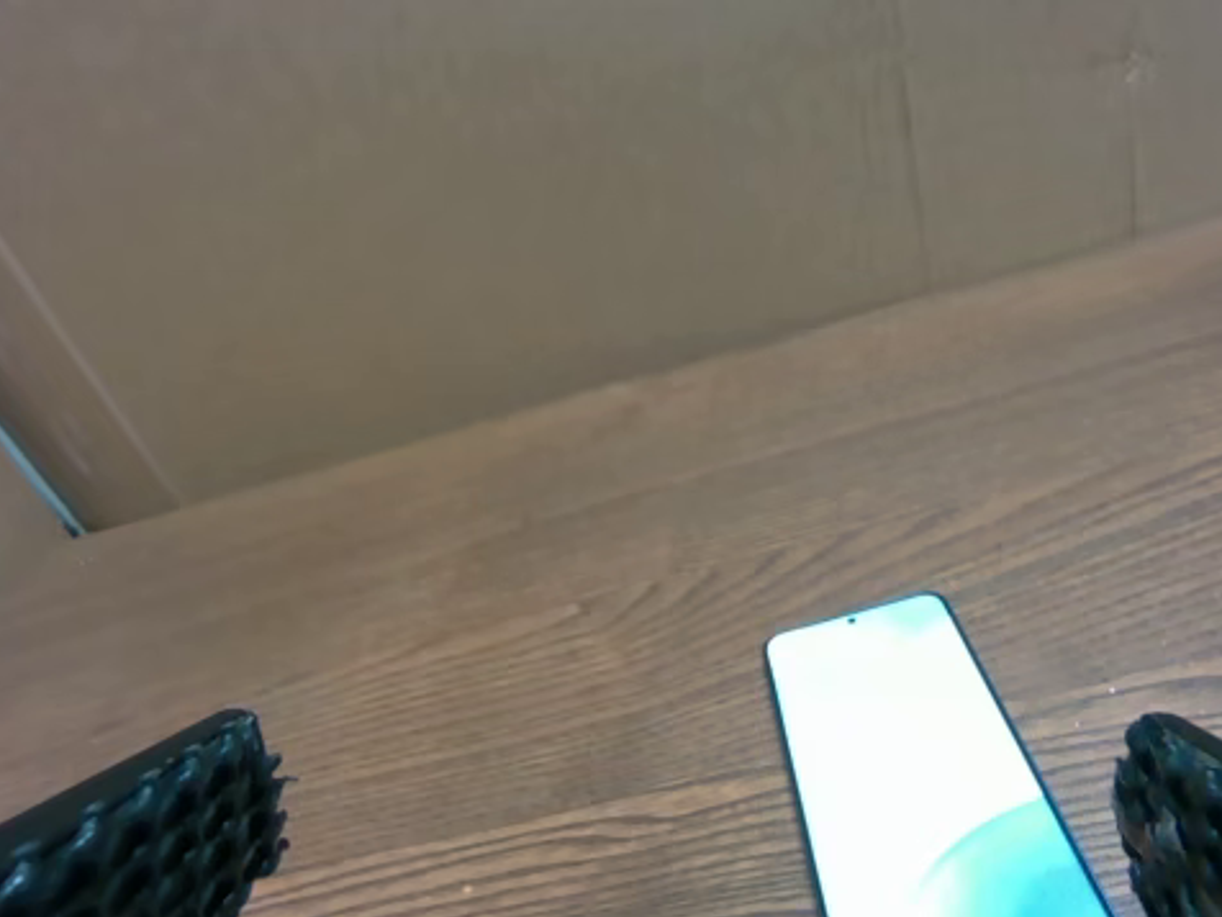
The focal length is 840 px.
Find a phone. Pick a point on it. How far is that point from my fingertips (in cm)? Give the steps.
Where the fingertips would meet: at (666, 759), depth ≈ 9.5 cm
Phone: at (943, 848), depth ≈ 25.0 cm
Ahead = object depth - fingertip depth = 25.0 - 9.5 = 15.5 cm
Right of the fingertips ≈ 8.2 cm
Down from the fingertips ≈ 8.2 cm
Total distance = √(ahead² + right² + down²) = √(15.5² + 8.2² + 8.2²) = 19.4 cm
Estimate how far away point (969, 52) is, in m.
0.538
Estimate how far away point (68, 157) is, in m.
0.573
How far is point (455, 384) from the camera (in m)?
0.654
